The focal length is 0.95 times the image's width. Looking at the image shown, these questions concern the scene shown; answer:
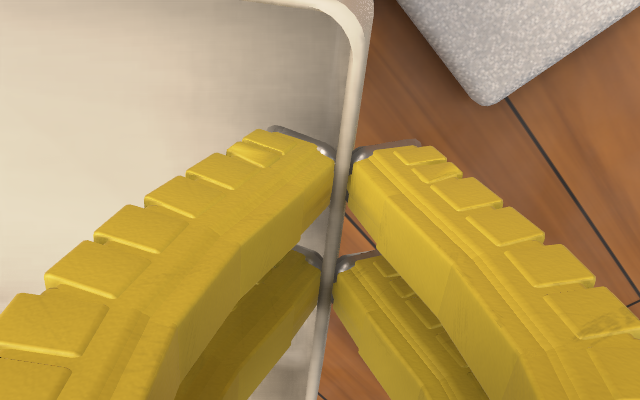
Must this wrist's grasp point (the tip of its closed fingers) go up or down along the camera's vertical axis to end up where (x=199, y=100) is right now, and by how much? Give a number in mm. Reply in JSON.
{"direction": "up", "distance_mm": 31}

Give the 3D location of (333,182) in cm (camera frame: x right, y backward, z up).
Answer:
(0.3, -13.1, 0.4)

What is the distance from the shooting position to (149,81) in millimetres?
158

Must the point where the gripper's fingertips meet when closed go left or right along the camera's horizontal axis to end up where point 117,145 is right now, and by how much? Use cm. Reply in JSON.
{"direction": "left", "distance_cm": 5.9}

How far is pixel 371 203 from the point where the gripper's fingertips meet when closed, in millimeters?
24

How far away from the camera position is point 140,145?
0.169m

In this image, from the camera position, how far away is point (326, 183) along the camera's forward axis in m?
0.128

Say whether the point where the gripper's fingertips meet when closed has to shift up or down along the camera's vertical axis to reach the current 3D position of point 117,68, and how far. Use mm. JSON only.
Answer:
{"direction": "up", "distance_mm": 39}

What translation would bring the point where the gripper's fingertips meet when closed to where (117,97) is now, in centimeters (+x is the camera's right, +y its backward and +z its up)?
(-5.7, -1.5, 3.3)

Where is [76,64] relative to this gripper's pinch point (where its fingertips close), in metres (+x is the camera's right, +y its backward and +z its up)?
(-0.066, -0.012, 0.041)

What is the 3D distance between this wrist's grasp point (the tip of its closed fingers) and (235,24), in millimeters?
53

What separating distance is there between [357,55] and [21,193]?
12.0cm

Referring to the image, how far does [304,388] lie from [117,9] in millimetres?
122

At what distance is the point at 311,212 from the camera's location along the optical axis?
0.126 metres

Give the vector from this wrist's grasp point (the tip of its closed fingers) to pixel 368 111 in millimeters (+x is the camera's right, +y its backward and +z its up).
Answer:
(27, -235, 61)

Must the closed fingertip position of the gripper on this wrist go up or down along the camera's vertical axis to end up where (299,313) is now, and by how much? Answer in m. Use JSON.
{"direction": "down", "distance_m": 0.020}

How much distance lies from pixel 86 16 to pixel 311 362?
0.104m

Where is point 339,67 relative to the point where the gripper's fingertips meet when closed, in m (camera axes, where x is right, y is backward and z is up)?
(0.001, -0.003, 0.038)

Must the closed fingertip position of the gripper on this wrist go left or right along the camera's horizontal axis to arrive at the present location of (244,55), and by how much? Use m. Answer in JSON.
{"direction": "left", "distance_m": 0.022}

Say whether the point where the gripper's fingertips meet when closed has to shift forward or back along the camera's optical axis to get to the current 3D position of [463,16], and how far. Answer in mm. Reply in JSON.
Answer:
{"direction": "forward", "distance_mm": 180}
